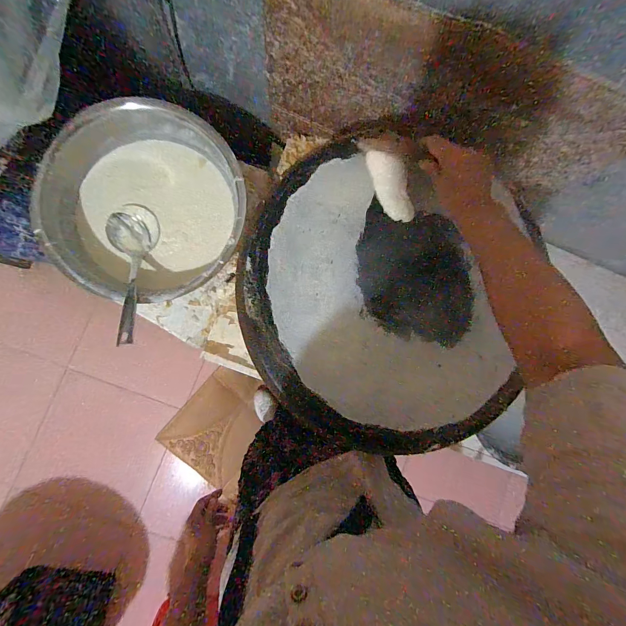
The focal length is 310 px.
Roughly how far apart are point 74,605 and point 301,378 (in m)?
1.279

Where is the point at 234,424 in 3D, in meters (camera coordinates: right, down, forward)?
(-0.304, 0.433, 1.186)

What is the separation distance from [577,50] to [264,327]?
22.15 inches

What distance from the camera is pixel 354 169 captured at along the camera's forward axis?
49.8 centimetres

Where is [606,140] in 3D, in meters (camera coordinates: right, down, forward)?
(0.482, -0.283, 0.502)

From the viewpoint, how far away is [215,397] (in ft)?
3.924

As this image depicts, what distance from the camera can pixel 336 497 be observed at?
1.841 ft

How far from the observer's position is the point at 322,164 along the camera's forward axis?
1.640 feet

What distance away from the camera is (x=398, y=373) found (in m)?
0.494

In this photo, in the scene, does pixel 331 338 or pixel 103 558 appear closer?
pixel 331 338

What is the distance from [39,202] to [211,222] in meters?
0.322

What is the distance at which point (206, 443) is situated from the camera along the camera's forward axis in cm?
118.5

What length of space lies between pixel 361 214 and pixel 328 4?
30.7 cm

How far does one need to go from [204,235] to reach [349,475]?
1.962 feet

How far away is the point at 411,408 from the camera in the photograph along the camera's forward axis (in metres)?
0.490

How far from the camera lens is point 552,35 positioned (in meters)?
0.397

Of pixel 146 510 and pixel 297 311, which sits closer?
pixel 297 311

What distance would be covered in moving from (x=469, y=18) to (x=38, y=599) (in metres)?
1.793

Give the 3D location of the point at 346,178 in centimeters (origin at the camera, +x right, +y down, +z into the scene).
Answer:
(5.5, -21.9, 49.8)

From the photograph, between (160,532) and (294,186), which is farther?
(160,532)

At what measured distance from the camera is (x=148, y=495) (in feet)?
3.779
